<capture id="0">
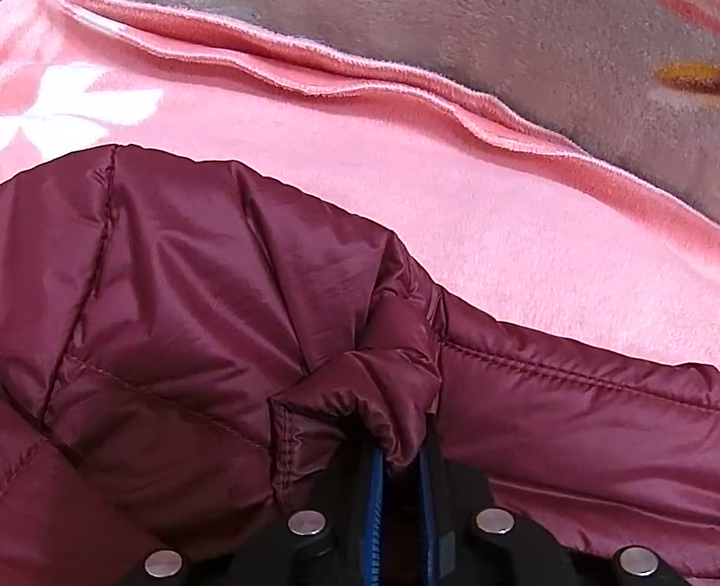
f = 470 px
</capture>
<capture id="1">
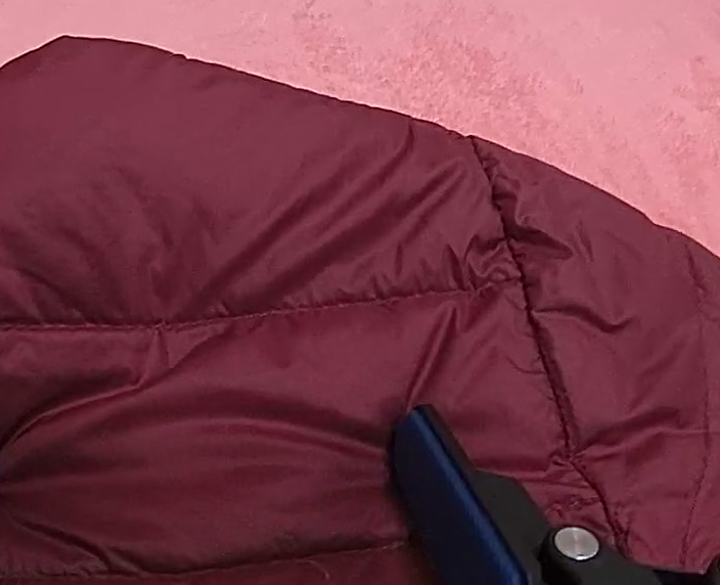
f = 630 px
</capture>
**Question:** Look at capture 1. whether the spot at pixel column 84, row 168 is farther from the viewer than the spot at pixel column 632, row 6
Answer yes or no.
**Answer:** No.

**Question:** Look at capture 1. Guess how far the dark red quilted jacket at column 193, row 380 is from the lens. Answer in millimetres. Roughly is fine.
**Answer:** 109

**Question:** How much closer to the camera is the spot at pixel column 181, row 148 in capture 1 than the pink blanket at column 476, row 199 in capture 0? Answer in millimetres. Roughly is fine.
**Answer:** 63

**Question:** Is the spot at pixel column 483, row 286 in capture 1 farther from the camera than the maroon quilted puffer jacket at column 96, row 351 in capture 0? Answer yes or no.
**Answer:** Yes.

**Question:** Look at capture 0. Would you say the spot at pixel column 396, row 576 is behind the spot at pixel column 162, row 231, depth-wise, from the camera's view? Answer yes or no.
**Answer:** No.

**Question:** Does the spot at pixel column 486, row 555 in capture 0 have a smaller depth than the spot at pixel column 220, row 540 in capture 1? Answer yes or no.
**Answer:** Yes.

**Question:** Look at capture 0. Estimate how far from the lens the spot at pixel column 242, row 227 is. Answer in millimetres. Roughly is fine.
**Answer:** 124

